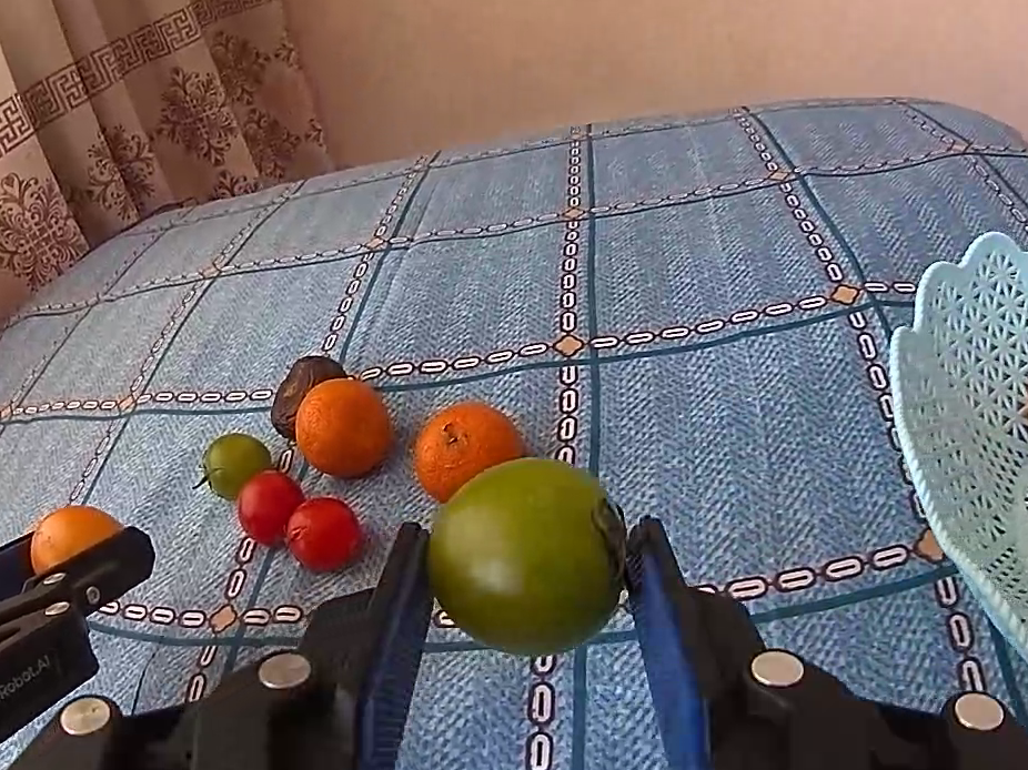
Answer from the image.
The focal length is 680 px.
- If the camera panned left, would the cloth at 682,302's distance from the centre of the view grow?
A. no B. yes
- B
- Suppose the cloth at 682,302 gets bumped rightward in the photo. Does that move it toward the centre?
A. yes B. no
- B
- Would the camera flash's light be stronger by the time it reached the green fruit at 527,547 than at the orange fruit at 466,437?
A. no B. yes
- B
